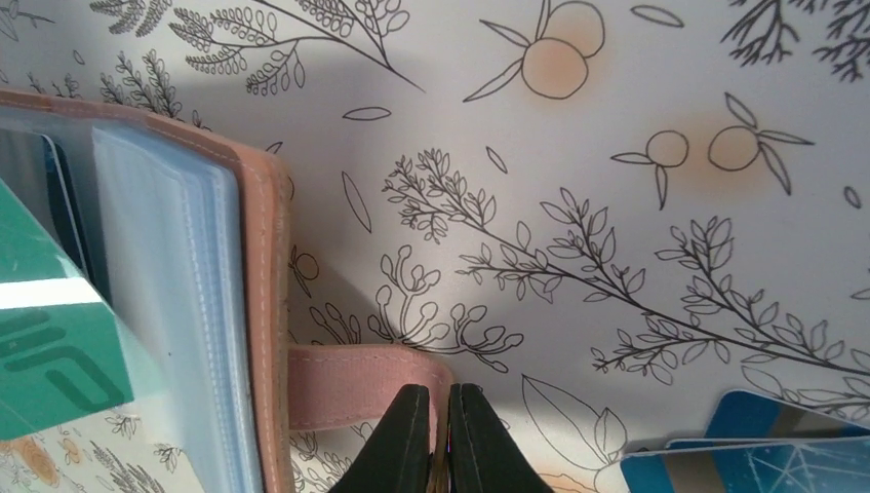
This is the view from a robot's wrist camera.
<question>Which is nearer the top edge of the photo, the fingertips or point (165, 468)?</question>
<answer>The fingertips</answer>
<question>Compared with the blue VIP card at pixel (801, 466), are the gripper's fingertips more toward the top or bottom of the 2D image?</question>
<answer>Top</answer>
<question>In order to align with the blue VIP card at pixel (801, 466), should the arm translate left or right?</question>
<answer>Right</answer>
